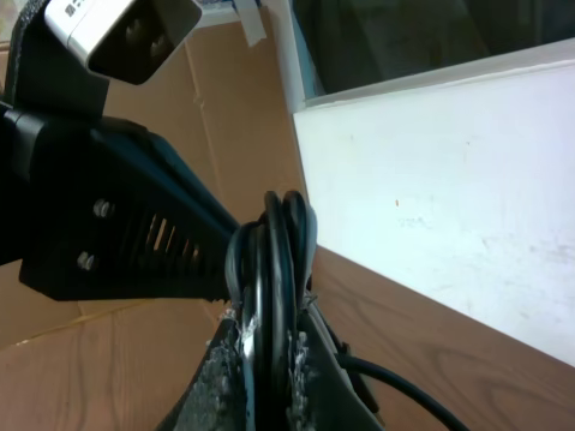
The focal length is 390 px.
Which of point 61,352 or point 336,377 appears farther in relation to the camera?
point 61,352

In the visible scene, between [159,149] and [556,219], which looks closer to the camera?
[159,149]

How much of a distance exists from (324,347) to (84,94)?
0.469 feet

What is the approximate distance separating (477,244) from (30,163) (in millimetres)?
583

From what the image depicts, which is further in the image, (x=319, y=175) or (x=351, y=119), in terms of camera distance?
(x=319, y=175)

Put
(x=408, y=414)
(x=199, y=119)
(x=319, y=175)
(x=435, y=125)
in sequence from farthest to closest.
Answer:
(x=319, y=175)
(x=199, y=119)
(x=435, y=125)
(x=408, y=414)

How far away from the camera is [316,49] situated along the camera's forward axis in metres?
0.939

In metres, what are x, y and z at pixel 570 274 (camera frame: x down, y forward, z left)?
(0.067, 0.469, -0.323)

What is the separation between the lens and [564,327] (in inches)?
19.39

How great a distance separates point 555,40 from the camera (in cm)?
45.5

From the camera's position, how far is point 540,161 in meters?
0.464

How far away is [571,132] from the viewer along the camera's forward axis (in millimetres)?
425

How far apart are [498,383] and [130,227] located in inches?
20.11

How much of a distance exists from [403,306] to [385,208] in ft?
0.602

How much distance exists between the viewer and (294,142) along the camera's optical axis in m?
0.994

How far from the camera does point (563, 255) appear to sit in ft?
1.541

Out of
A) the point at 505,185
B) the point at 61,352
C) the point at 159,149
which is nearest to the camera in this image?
the point at 159,149

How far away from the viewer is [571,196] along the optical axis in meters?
0.444

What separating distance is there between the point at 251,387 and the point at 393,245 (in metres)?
0.725

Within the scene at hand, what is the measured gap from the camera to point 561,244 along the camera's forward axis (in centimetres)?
46.9

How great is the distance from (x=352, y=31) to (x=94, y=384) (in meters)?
0.815

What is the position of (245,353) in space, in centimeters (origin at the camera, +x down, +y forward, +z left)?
(2.8, 7.9, 0.9)

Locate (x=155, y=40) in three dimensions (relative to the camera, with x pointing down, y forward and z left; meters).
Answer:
(-0.068, 0.147, 0.052)
